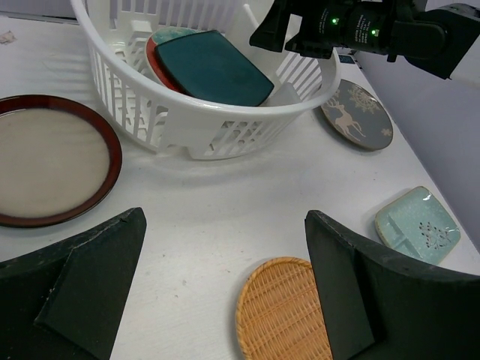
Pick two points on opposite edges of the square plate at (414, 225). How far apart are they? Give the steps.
Physical size ≈ 13.8 cm
Opposite edges: (393, 202), (443, 258)
Apparent size = √((443 - 393)² + (258 - 202)²) = 75 px
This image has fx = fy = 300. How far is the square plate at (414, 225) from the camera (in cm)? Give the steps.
Depth = focal length × physical size / apparent size = 300 × 13.8 / 75 = 55.2 cm
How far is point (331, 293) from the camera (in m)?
0.109
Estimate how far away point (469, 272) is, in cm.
59.6
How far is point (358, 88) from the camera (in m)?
0.750
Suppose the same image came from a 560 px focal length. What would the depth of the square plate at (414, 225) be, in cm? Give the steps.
Depth = focal length × physical size / apparent size = 560 × 13.8 / 75 = 103.0 cm
